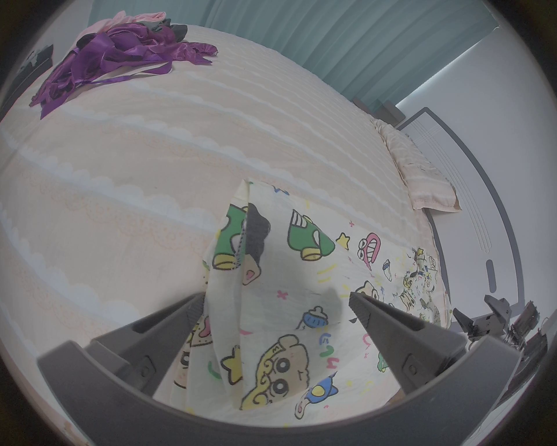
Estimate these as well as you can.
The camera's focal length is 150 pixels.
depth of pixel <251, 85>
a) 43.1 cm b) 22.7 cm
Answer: b
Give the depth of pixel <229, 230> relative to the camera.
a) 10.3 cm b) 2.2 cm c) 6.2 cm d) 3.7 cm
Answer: a
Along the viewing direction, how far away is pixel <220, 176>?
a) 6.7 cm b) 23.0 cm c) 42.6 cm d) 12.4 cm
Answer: d
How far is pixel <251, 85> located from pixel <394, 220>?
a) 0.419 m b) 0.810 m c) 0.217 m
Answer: a
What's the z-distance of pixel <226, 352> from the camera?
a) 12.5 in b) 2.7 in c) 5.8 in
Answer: b
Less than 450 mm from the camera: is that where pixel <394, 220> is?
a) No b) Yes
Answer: b
